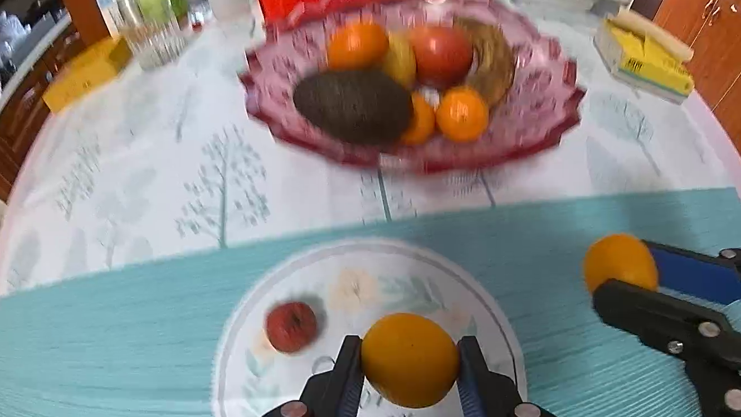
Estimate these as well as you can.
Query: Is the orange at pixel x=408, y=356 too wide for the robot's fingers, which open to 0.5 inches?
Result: Yes
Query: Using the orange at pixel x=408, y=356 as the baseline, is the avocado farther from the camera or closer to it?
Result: Farther
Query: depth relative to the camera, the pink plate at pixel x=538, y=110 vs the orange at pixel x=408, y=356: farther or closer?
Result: Farther
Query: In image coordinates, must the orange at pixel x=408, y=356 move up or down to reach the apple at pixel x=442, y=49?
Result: Up
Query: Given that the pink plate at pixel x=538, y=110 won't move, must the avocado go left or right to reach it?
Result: Right
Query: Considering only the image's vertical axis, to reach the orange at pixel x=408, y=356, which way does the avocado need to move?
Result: Down
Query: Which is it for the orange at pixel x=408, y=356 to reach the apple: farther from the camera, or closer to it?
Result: Farther
